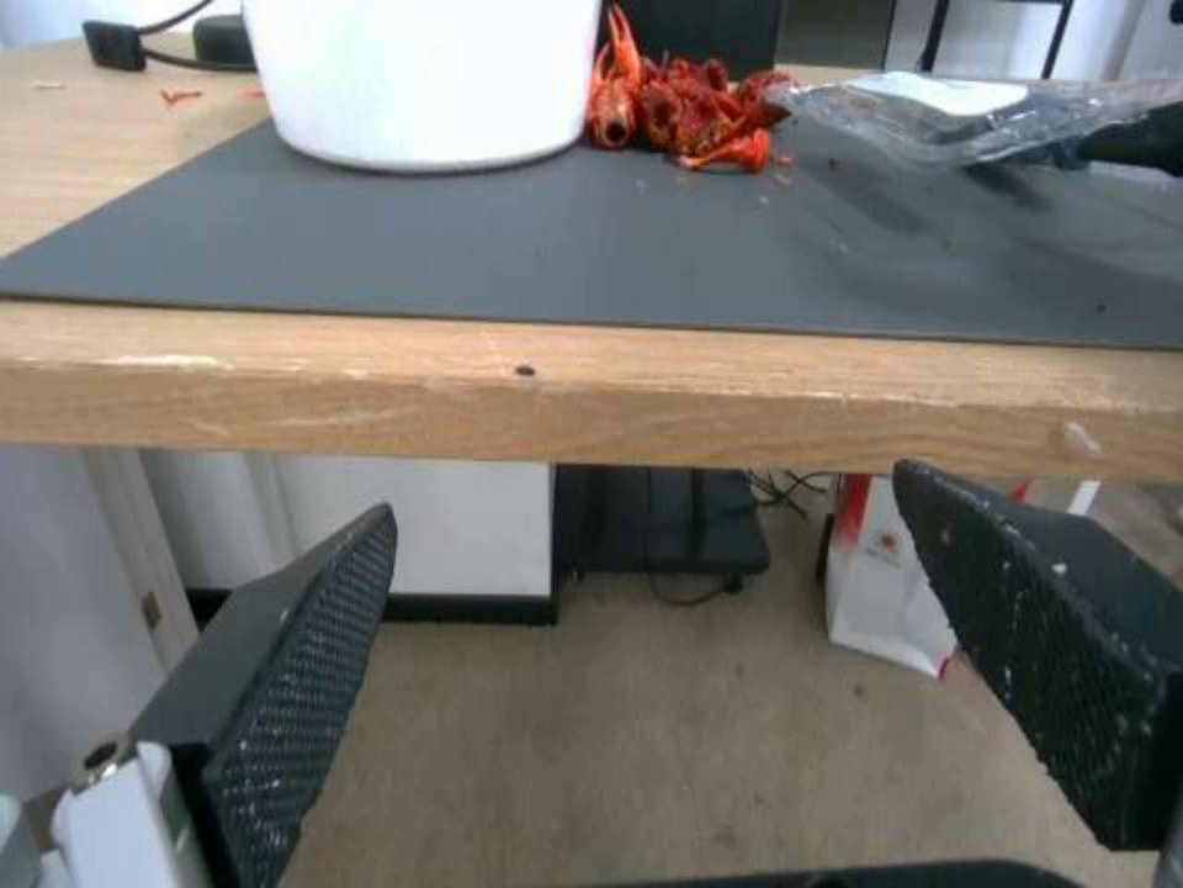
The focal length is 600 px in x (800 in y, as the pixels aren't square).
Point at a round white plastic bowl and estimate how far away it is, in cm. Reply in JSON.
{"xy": [380, 84], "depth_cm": 28.9}
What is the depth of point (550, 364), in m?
0.185
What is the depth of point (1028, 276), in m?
0.247
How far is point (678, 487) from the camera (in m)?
1.328
